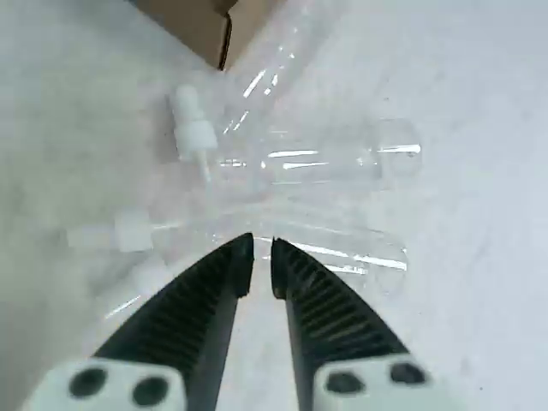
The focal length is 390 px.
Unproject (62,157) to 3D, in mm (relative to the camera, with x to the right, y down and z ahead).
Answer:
(-121, -26, 214)

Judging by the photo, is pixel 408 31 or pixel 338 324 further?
pixel 408 31

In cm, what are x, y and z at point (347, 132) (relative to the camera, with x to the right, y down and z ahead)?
(4.4, -4.9, 26.0)

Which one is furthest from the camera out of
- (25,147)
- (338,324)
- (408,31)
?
(408,31)

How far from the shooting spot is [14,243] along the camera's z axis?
0.199 m

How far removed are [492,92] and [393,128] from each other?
9.5cm

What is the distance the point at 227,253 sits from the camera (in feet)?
0.424

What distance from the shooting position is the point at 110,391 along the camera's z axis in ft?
0.231

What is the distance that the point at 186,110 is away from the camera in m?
0.238

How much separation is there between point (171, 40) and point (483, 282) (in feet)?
0.841

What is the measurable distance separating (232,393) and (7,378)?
11.0 cm

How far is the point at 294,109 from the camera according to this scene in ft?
0.835

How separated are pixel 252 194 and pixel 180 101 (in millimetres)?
73

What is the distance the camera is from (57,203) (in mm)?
208

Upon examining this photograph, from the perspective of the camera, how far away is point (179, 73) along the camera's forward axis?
0.797ft

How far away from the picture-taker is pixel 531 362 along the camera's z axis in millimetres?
252

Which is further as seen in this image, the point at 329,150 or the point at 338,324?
the point at 329,150

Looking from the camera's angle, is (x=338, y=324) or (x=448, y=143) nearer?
(x=338, y=324)

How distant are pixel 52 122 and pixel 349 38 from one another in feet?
0.661

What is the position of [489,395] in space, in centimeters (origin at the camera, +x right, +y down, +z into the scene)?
(12.9, 11.8, 24.0)

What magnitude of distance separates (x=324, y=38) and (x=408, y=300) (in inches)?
7.33

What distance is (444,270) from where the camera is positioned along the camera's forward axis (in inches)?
9.95

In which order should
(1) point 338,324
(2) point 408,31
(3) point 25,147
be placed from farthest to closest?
1. (2) point 408,31
2. (3) point 25,147
3. (1) point 338,324
